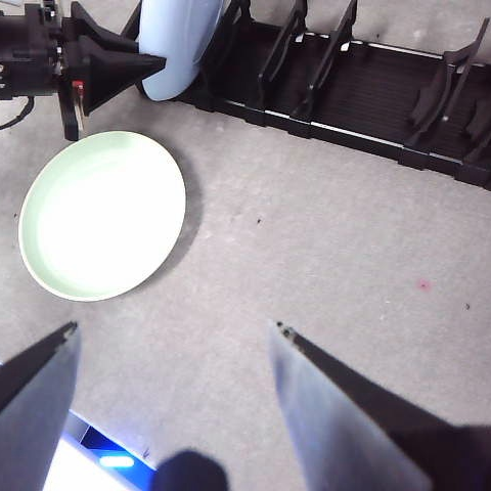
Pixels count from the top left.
how wide the green plate at pixel (105,205) is (centimetres)? Reply in plain English. Probably around 19.7 cm.
Give me the depth of the green plate at pixel (105,205). In centimetres, please. Reply in plain English. 53.0 cm.
